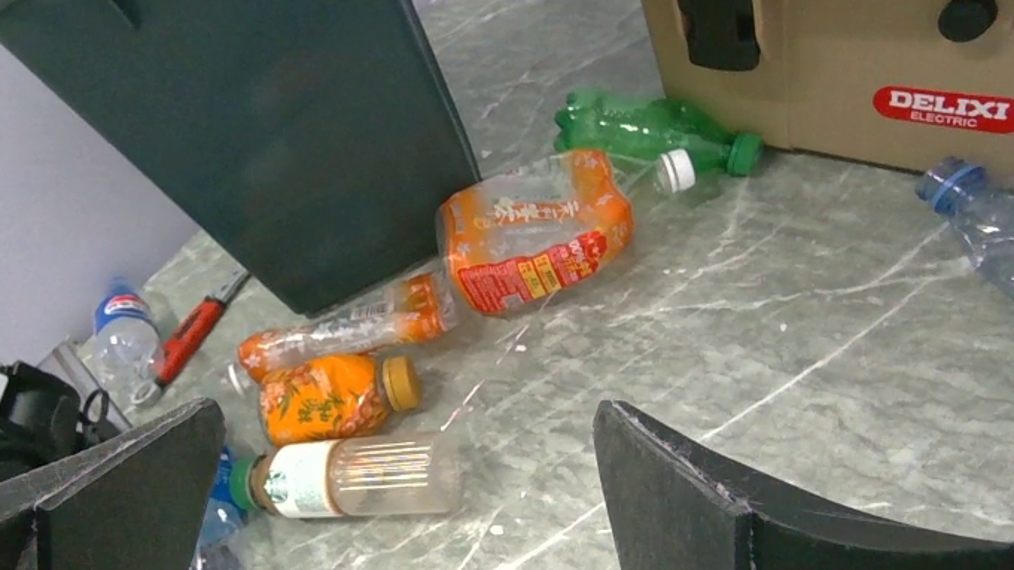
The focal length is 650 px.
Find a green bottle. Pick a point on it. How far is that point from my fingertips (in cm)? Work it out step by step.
Where the fingertips would meet: at (408, 413), depth ~ 14.9 cm
Green bottle: at (655, 130), depth ~ 50.2 cm
Ahead = object depth - fingertip depth = 50.2 - 14.9 = 35.3 cm
Right of the fingertips ~ 17.9 cm
Down from the fingertips ~ -17.6 cm
Distance = sqrt(ahead**2 + right**2 + down**2) = sqrt(35.3**2 + 17.9**2 + (-17.6)**2) = 43.3 cm
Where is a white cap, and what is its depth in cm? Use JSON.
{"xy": [678, 177], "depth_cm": 47.6}
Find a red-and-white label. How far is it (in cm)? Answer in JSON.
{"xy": [998, 115], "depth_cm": 36.4}
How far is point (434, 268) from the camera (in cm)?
58.8
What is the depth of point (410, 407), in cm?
48.6
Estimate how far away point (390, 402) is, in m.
0.484
